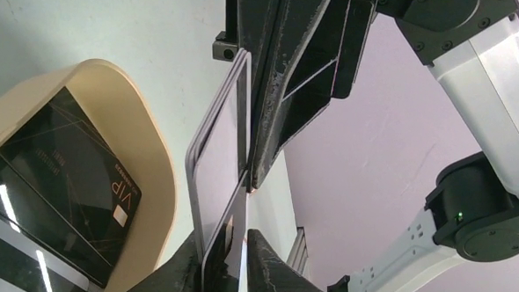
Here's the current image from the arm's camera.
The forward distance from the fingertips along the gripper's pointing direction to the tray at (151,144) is 8.0 cm.
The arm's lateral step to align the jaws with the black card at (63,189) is 7.5 cm left.
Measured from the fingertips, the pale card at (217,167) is 4.8 cm away.
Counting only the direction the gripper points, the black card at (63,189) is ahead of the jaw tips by 3.0 cm.
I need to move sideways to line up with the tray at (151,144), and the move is 4.4 cm left.
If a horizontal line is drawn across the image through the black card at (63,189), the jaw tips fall below it.
